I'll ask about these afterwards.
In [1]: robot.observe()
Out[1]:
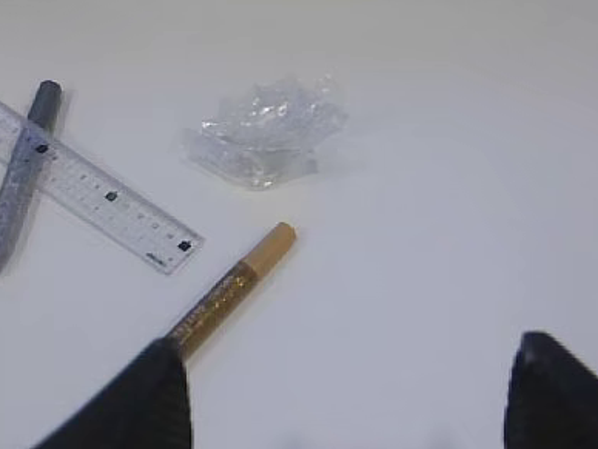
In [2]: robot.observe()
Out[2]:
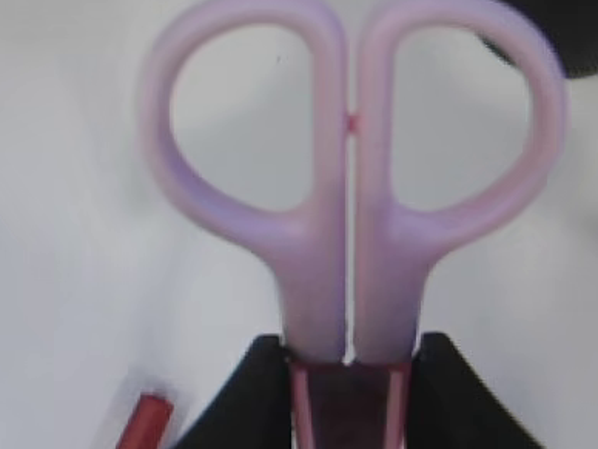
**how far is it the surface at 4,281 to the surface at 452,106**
Best guess: 17.0 centimeters.

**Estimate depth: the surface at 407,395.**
Approximately 11.7 centimeters.

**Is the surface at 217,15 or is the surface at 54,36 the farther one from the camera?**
The surface at 54,36, it's more distant.

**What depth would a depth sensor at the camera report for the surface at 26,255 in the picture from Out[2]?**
The depth is 27.1 centimeters.

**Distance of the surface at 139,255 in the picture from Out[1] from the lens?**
Close to 39.8 centimeters.

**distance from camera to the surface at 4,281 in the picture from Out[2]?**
27.0 centimeters, roughly.

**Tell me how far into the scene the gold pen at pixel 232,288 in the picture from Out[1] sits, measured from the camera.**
Approximately 37.4 centimeters.

